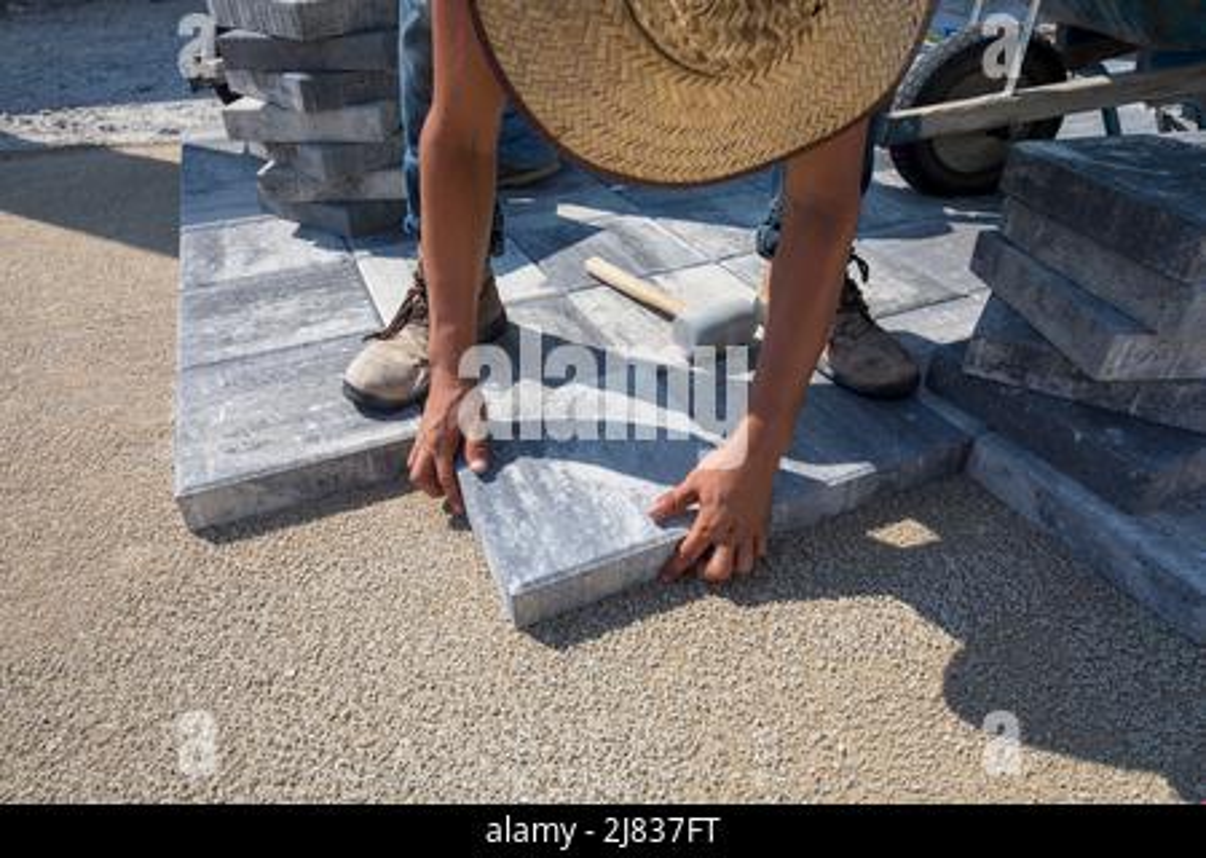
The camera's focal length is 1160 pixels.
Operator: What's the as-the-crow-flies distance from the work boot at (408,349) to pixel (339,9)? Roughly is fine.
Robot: about 0.7 metres
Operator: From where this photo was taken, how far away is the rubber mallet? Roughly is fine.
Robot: about 1.7 metres
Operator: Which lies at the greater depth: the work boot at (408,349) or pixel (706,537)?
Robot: the work boot at (408,349)
